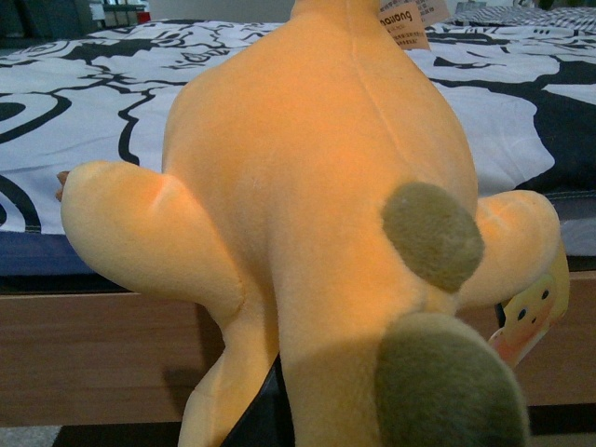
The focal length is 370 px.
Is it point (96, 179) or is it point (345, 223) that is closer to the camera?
point (345, 223)

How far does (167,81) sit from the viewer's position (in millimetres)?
419

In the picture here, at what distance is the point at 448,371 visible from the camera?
50 mm

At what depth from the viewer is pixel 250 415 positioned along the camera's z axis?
70 mm

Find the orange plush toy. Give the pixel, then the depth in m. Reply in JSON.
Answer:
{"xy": [317, 214], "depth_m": 0.074}

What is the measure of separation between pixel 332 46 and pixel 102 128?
0.758 ft

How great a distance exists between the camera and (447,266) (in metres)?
0.060

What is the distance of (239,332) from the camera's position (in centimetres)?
10.8

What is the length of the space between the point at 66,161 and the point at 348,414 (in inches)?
9.74

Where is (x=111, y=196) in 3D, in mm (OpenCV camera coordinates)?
(-50, -8, 98)

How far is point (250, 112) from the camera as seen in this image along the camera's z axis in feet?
0.321

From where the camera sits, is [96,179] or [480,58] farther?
[480,58]

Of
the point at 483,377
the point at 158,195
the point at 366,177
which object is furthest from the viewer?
the point at 158,195

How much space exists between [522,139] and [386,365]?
25.6 centimetres

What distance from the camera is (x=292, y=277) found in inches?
2.91

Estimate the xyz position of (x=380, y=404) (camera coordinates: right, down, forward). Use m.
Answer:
(0.012, 0.026, 0.053)

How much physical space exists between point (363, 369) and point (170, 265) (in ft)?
0.201

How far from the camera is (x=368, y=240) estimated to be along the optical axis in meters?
0.065
